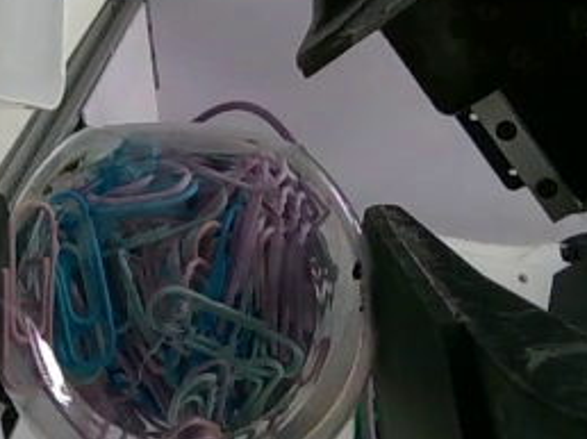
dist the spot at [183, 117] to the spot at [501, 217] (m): 0.328
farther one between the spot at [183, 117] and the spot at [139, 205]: spot at [183, 117]
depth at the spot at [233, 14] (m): 0.780
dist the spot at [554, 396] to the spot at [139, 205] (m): 0.098
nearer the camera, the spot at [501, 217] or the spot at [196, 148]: spot at [196, 148]
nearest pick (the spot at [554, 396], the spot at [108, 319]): spot at [554, 396]
